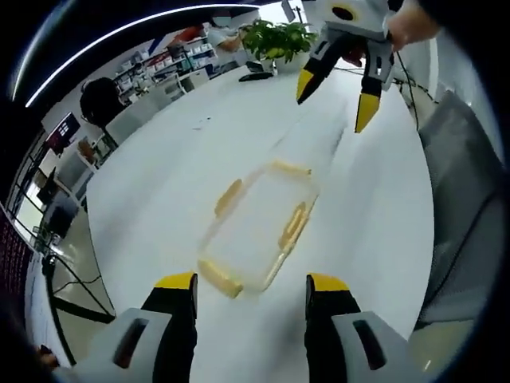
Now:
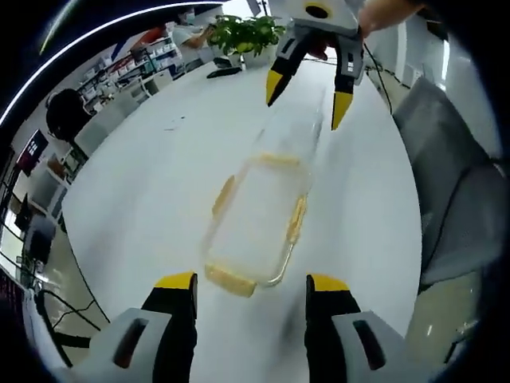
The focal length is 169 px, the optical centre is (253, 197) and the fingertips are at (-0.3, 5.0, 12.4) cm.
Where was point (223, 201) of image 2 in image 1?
[227, 203]
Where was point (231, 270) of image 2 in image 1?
[222, 270]
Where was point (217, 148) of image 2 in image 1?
[235, 151]
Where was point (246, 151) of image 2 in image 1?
[263, 156]
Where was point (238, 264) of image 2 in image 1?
[231, 265]
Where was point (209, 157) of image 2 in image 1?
[225, 159]
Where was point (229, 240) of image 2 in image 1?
[226, 241]
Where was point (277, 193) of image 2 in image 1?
[282, 200]
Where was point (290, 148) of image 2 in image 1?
[305, 157]
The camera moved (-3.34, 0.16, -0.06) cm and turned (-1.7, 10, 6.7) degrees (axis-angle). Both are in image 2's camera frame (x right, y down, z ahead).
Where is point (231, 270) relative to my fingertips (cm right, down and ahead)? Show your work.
Same point in image 1: (222, 270)
Lens distortion: small
With the camera's turn undone = (222, 270) rotated by (1.7, -10, -6.7) degrees = (200, 272)
Shift in x = 200 - 231 = -31 px
Pixels from centre = 200 - 253 = -53 px
Depth = (focal length * move right - pixels from centre * move ahead) / shift = (169 * (-3.34) - (-53) * (-0.06)) / (-31) = (-564.46 - 3.18) / (-31) = -567.64 / (-31) = 18.3 cm
Right of the camera: about -2.5 cm
Down from the camera: about 8.5 cm
Offset = (right, down, depth) - fingertips = (-2.5, 8.5, 18.3) - (-0.3, 5.0, 12.4) = (-2.2, 3.5, 5.9) cm
Between the fingers? no
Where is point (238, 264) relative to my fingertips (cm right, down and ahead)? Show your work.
Same point in image 1: (231, 265)
Lens distortion: small
With the camera's turn undone = (231, 265) rotated by (1.7, -10, -6.7) degrees = (209, 265)
Shift in x = 209 - 238 = -29 px
Pixels from centre = 209 - 253 = -44 px
Depth = (focal length * move right - pixels from centre * move ahead) / shift = (169 * (-3.34) - (-44) * (-0.06)) / (-29) = (-564.46 - 2.64) / (-29) = -567.1 / (-29) = 19.6 cm
Right of the camera: about -1.8 cm
Down from the camera: about 8.2 cm
Offset = (right, down, depth) - fingertips = (-1.8, 8.2, 19.6) - (-0.3, 5.0, 12.4) = (-1.5, 3.2, 7.2) cm
Between the fingers? no
